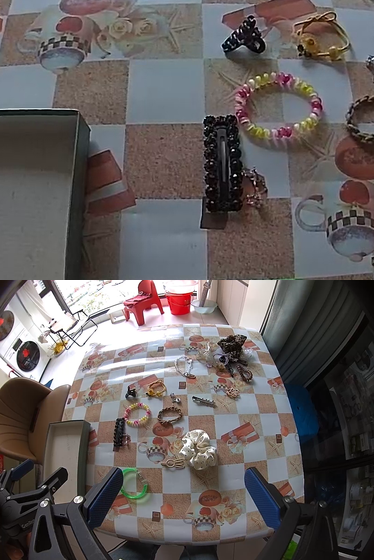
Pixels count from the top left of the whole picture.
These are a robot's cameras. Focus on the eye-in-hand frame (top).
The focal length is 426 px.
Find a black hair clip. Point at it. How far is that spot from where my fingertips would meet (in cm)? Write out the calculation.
Where the fingertips would meet: at (183, 271), depth ≈ 13.1 cm
Black hair clip: at (222, 163), depth ≈ 32.8 cm
Forward = object depth − fingertip depth = 32.8 − 13.1 = 19.7 cm
Right of the fingertips ≈ 3.0 cm
Down from the fingertips ≈ -3.3 cm
Straight-line distance = √(forward² + right² + down²) = √(19.7² + 3.0² + (-3.3)²) = 20.2 cm
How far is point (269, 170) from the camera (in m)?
0.331
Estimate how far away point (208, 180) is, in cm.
32.2
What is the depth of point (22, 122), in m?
0.322
